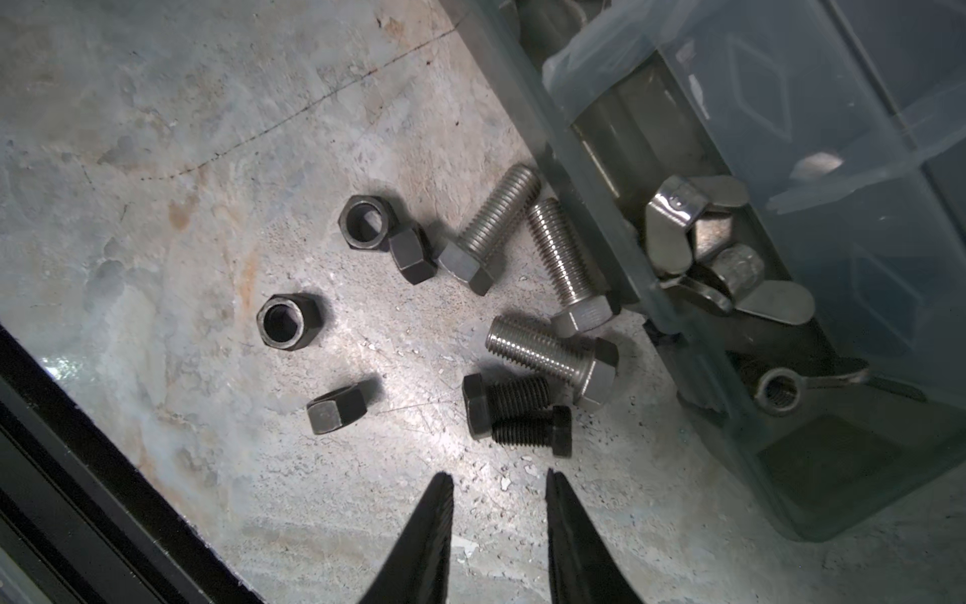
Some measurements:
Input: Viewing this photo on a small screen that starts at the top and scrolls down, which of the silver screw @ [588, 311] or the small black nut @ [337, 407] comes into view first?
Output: the silver screw
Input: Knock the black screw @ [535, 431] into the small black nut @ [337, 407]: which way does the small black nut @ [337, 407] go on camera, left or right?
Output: left
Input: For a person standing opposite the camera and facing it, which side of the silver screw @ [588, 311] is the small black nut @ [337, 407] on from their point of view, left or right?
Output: right
